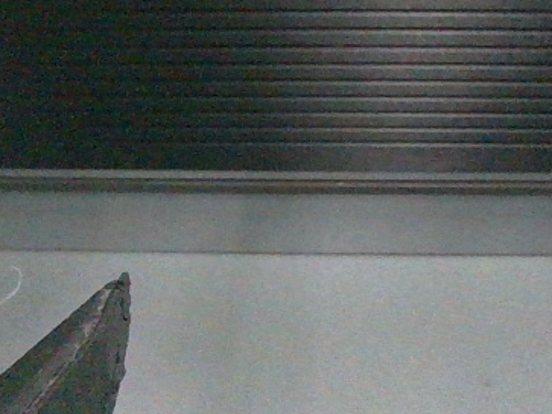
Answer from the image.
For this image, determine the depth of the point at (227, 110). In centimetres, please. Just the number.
79.3
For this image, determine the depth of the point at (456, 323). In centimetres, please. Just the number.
87.4
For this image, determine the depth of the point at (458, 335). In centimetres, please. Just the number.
85.5
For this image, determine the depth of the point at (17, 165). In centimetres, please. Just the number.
87.3
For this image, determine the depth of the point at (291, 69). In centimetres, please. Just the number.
75.2
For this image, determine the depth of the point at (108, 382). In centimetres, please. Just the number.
9.6
